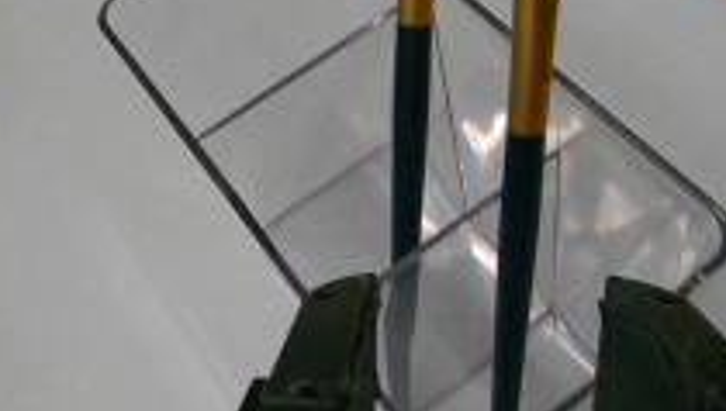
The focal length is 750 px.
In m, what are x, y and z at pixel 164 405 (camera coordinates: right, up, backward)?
(-0.061, -0.062, -0.232)

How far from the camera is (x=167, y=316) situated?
249 mm

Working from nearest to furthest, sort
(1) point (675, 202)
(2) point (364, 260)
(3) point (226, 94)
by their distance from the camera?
(1) point (675, 202) < (3) point (226, 94) < (2) point (364, 260)

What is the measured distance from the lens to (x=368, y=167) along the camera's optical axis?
257 mm

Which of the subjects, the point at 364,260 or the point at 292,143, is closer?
the point at 292,143

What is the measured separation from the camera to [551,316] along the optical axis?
213mm

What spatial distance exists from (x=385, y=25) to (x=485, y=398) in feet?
0.351

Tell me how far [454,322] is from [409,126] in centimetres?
7.7

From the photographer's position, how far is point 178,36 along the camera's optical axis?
183mm

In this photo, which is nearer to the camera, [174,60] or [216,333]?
[174,60]

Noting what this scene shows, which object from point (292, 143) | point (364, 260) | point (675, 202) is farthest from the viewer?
point (364, 260)

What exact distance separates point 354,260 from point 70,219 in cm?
11.0

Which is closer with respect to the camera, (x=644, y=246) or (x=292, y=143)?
(x=644, y=246)

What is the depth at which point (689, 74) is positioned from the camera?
10.09 inches

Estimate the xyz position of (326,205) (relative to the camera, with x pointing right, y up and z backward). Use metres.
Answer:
(-0.012, -0.001, -0.254)

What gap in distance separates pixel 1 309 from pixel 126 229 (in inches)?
1.96

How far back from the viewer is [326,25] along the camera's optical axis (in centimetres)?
20.7

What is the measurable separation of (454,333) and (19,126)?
19.8 cm

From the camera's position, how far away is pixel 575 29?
0.276 m

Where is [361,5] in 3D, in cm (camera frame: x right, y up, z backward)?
(0.0, 5.1, -20.0)

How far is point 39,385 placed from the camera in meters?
0.246

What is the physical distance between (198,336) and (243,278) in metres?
0.024

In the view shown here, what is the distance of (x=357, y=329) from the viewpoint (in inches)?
3.37
